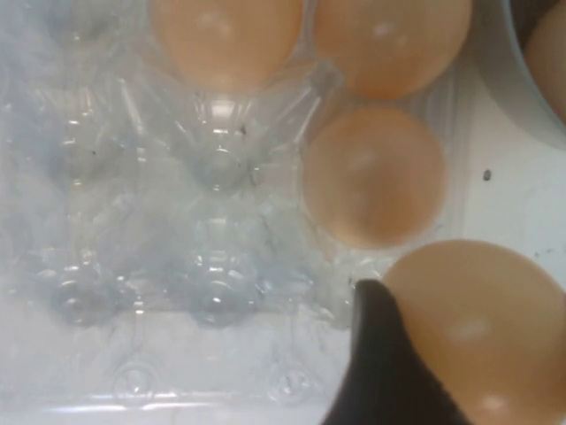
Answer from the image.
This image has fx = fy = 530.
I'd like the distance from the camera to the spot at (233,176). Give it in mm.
201 mm

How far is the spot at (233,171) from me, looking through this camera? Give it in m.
0.200 m

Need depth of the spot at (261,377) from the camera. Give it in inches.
8.2 in

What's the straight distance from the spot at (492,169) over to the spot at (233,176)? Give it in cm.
9.9 cm

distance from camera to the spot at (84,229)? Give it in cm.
19.8 cm

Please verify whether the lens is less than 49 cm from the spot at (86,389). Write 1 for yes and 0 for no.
1

